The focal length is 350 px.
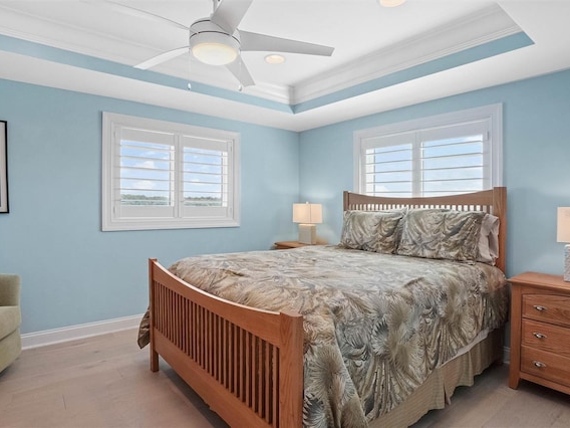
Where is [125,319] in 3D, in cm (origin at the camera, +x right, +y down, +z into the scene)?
(-165, 110, 360)

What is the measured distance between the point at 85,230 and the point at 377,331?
2966mm

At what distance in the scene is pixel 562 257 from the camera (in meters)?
2.74

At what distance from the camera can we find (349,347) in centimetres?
153

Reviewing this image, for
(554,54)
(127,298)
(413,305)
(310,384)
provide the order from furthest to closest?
(127,298)
(554,54)
(413,305)
(310,384)

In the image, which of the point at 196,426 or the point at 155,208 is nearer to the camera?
the point at 196,426

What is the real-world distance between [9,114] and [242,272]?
2.57 m

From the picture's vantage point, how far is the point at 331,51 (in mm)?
2165

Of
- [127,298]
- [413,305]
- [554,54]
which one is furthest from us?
[127,298]

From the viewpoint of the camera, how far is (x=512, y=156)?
300 cm

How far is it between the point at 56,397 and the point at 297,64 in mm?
3366

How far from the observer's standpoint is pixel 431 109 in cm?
357

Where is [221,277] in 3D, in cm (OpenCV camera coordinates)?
(-39, 39, 212)

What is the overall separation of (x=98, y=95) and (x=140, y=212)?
1.22 meters

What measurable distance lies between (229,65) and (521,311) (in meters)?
2.62

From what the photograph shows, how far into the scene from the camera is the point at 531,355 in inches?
95.0

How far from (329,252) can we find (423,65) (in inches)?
70.6

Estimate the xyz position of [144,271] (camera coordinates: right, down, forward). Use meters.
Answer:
(-1.52, 0.62, 3.74)

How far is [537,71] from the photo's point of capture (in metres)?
2.78

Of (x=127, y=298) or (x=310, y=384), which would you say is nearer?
(x=310, y=384)

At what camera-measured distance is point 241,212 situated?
4.50m

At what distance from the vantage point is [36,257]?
3.12m

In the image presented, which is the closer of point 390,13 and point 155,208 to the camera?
point 390,13
